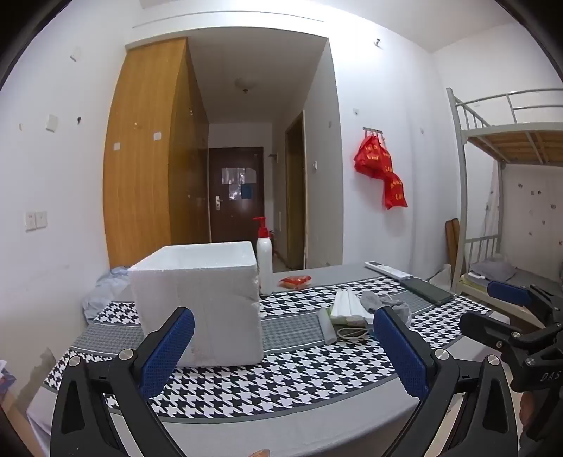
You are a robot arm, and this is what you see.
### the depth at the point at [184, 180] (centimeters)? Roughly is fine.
The point at [184, 180] sits about 188 cm away.

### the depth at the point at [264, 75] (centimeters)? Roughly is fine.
The point at [264, 75] sits about 202 cm away.

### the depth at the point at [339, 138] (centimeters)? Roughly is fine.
The point at [339, 138] sits about 150 cm away.

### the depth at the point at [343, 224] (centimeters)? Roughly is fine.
The point at [343, 224] sits about 158 cm away.

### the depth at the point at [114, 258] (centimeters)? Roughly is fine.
The point at [114, 258] sits about 132 cm away.

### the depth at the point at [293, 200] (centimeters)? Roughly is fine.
The point at [293, 200] sits about 299 cm away.

